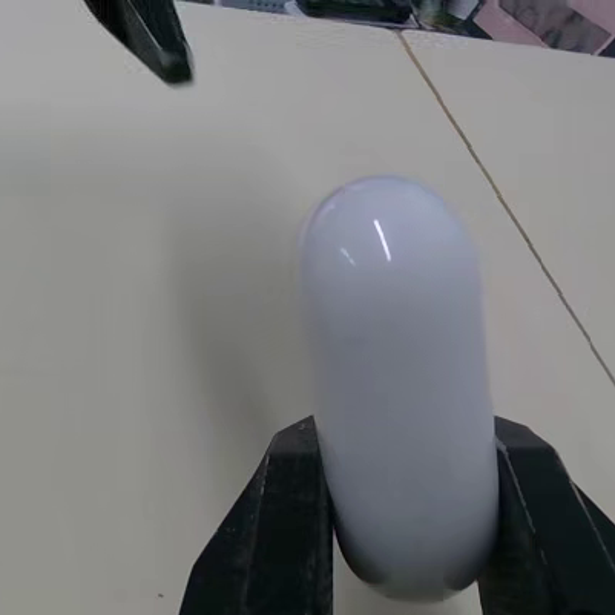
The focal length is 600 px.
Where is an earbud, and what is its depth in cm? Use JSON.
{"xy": [391, 279], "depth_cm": 6.5}
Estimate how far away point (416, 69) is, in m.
0.456
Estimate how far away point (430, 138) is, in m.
0.381
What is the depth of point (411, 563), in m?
0.069
